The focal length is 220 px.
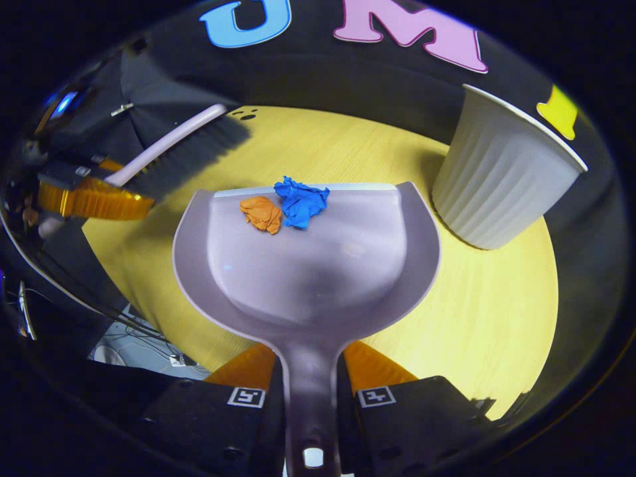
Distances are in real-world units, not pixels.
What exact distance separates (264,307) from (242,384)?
0.079 metres

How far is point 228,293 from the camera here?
15.0 centimetres

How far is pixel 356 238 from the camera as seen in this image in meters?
0.168

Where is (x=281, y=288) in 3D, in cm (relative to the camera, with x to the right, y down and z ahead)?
(-2.7, 4.2, 15.3)

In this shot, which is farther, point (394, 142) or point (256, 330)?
point (394, 142)

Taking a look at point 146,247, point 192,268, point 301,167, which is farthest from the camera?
point 301,167

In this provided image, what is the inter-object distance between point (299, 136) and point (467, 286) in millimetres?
370

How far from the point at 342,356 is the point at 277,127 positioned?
0.439 meters

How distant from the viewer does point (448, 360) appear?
0.445 ft

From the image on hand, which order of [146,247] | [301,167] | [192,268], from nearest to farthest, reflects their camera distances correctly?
[192,268]
[146,247]
[301,167]

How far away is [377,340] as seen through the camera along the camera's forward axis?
14.9 centimetres

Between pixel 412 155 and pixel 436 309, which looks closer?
pixel 436 309

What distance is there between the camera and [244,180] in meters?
0.269

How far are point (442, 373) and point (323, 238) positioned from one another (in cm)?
18.1

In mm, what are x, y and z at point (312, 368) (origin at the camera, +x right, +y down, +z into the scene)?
(-2, 77, 92)

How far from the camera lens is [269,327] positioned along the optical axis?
5.10 inches

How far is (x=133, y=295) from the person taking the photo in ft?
0.548

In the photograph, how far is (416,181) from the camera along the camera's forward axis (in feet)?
0.898

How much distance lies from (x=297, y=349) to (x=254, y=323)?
0.133ft

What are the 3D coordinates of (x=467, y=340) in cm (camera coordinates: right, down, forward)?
(14.8, 11.1, 14.4)

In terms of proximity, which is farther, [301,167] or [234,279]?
[301,167]

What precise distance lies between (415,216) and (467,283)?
0.367 feet

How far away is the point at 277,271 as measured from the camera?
0.523 ft
